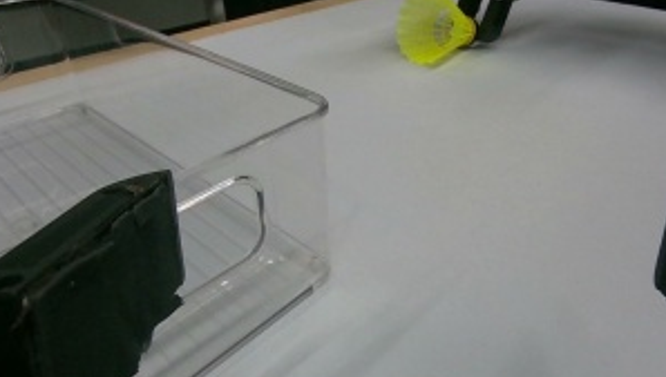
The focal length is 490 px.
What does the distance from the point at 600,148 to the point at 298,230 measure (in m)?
0.209

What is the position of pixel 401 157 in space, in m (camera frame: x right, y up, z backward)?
(0.040, 0.018, -0.280)

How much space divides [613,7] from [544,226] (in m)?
0.455

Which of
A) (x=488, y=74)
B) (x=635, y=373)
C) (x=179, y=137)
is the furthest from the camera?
(x=488, y=74)

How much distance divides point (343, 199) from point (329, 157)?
42 mm

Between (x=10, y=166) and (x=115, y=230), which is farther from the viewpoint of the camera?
(x=10, y=166)

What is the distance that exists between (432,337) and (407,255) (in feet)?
0.143

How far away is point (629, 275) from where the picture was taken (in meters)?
0.199

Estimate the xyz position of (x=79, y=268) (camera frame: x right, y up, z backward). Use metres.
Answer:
(-0.032, -0.010, -0.064)

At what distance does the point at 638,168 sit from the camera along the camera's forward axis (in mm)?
265

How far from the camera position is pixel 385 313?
0.188m

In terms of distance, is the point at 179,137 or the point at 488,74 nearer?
the point at 179,137

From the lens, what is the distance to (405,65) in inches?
15.66

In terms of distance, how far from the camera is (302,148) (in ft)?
0.522

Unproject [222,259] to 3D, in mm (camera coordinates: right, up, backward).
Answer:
(-47, -31, -215)

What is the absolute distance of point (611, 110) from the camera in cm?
32.4

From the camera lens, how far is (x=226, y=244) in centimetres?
22.3

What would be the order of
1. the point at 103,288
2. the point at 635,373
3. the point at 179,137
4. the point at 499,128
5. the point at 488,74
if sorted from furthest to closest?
the point at 488,74, the point at 499,128, the point at 179,137, the point at 635,373, the point at 103,288

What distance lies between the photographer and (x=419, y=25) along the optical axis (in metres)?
0.407

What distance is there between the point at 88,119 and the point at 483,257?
26.8 centimetres

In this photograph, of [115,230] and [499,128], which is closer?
[115,230]

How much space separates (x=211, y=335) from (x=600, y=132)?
26.5cm

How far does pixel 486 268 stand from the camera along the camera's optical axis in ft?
0.672
